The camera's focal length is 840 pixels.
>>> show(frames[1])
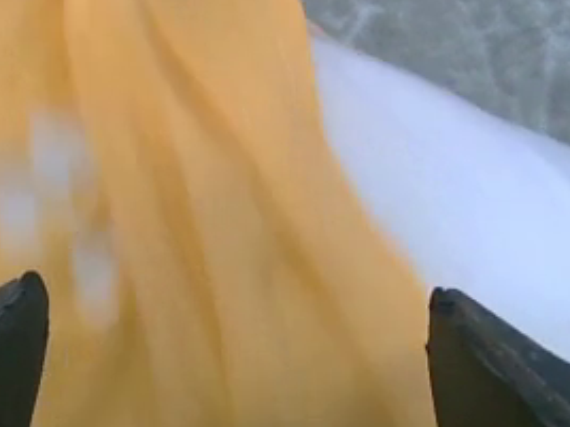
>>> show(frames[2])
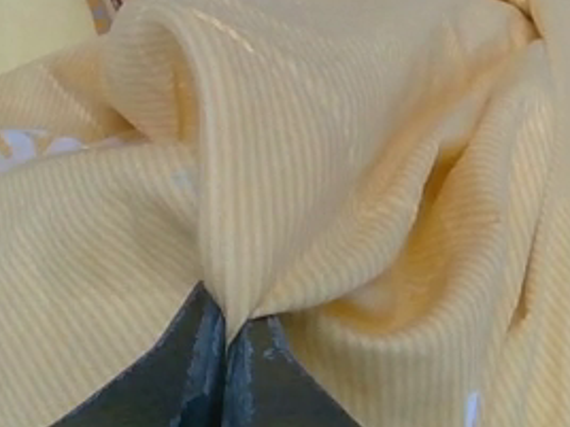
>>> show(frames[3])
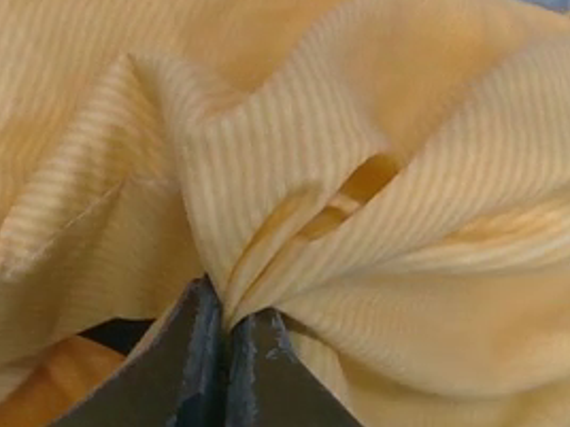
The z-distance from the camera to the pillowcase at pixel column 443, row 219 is 144 mm.
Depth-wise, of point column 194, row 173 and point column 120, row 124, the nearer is point column 194, row 173.
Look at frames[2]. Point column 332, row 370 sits 153 mm from the camera.
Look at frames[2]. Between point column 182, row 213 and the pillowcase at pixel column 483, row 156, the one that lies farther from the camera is the pillowcase at pixel column 483, row 156.
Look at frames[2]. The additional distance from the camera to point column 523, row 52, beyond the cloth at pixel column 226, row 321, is 129 mm.
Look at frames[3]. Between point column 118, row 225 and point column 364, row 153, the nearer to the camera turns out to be point column 364, row 153.
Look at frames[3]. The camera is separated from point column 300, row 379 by 99 mm.
